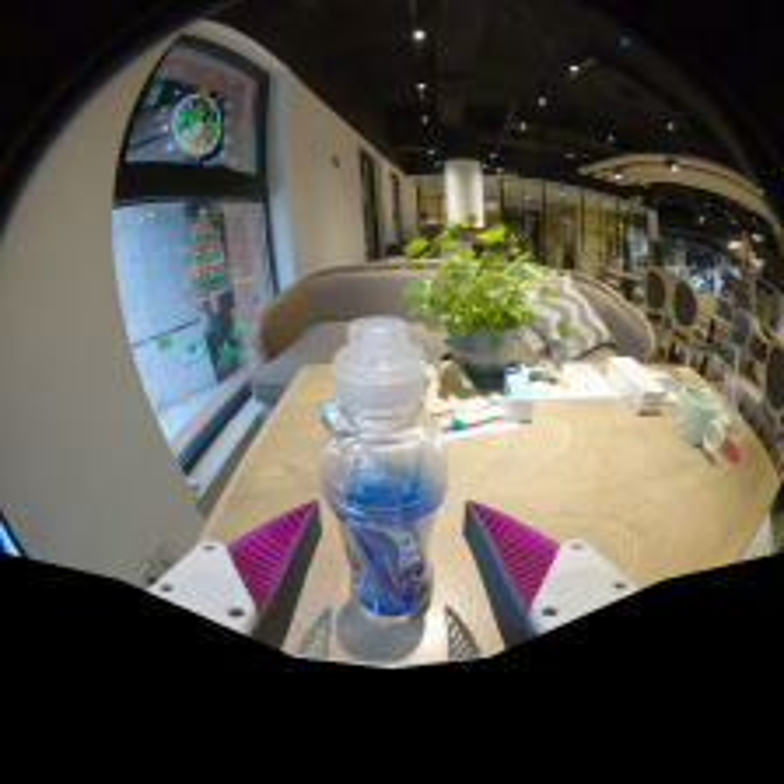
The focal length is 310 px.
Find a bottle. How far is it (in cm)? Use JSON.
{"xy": [383, 460], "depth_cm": 13.6}
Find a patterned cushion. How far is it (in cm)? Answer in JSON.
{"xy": [586, 327], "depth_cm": 120.3}
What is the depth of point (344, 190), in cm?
249.3
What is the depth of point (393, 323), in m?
0.130
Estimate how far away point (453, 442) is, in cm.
42.6
